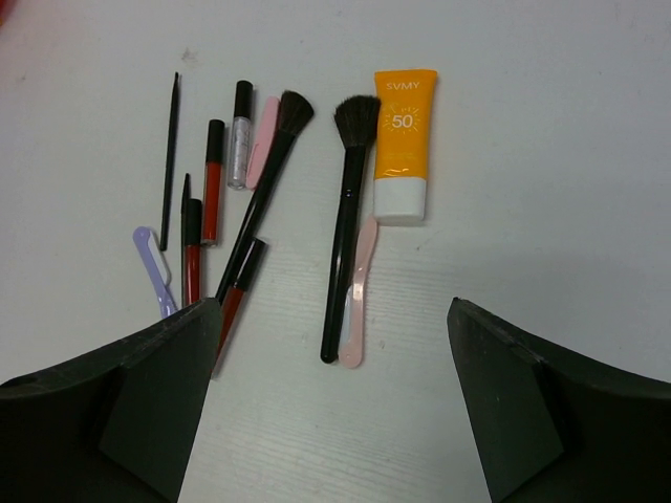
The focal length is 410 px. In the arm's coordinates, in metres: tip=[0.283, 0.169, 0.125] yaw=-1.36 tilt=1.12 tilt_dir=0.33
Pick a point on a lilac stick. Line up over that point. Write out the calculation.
Lilac stick: at (152, 267)
Going straight down, the gripper lands at: (380, 329)
Error right in the image ≈ -0.175 m
Error up in the image ≈ 0.049 m
Image right, in the arm's axes = (cos(yaw), sin(yaw)) = (cos(-1.36), sin(-1.36)) = (0.209, -0.978)
Image up, in the arm's axes = (-sin(yaw), cos(yaw)) = (0.978, 0.209)
Move = error right * image right + error up * image up = -0.175 * (0.209, -0.978) + 0.049 * (0.978, 0.209) = (0.011, 0.181) m
Goal = tip + move = (0.283, 0.169) + (0.011, 0.181) = (0.294, 0.350) m
Distance to move = sqrt(0.011^2 + 0.181^2) = 0.181 m
Lined up before the move (within 0.02 m)? 0.181 >= 0.02, so no
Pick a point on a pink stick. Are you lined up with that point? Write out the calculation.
Pink stick: at (358, 304)
Going straight down, the gripper lands at: (380, 329)
Error right in the image ≈ -0.014 m
Error up in the image ≈ 0.015 m
Image right, in the arm's axes = (cos(yaw), sin(yaw)) = (cos(-1.36), sin(-1.36)) = (0.209, -0.978)
Image up, in the arm's axes = (-sin(yaw), cos(yaw)) = (0.978, 0.209)
Move = error right * image right + error up * image up = -0.014 * (0.209, -0.978) + 0.015 * (0.978, 0.209) = (0.012, 0.017) m
Goal = tip + move = (0.283, 0.169) + (0.012, 0.017) = (0.295, 0.186) m
Distance to move = sqrt(0.012^2 + 0.017^2) = 0.021 m
Lined up (within 0.02 m)? 0.021 >= 0.02, so no
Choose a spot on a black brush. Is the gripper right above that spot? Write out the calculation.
Black brush: at (267, 189)
Going straight down, the gripper lands at: (380, 329)
Error right in the image ≈ -0.079 m
Error up in the image ≈ 0.102 m
Image right, in the arm's axes = (cos(yaw), sin(yaw)) = (cos(-1.36), sin(-1.36)) = (0.209, -0.978)
Image up, in the arm's axes = (-sin(yaw), cos(yaw)) = (0.978, 0.209)
Move = error right * image right + error up * image up = -0.079 * (0.209, -0.978) + 0.102 * (0.978, 0.209) = (0.083, 0.099) m
Goal = tip + move = (0.283, 0.169) + (0.083, 0.099) = (0.366, 0.268) m
Distance to move = sqrt(0.083^2 + 0.099^2) = 0.129 m
Lined up (within 0.02 m)? 0.129 >= 0.02, so no
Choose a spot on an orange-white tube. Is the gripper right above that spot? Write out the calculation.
Orange-white tube: at (402, 147)
Going straight down, the gripper lands at: (380, 329)
Error right in the image ≈ 0.020 m
Error up in the image ≈ 0.117 m
Image right, in the arm's axes = (cos(yaw), sin(yaw)) = (cos(-1.36), sin(-1.36)) = (0.209, -0.978)
Image up, in the arm's axes = (-sin(yaw), cos(yaw)) = (0.978, 0.209)
Move = error right * image right + error up * image up = 0.020 * (0.209, -0.978) + 0.117 * (0.978, 0.209) = (0.119, 0.005) m
Goal = tip + move = (0.283, 0.169) + (0.119, 0.005) = (0.402, 0.174) m
Distance to move = sqrt(0.119^2 + 0.005^2) = 0.119 m
Lined up (within 0.02 m)? 0.119 >= 0.02, so no
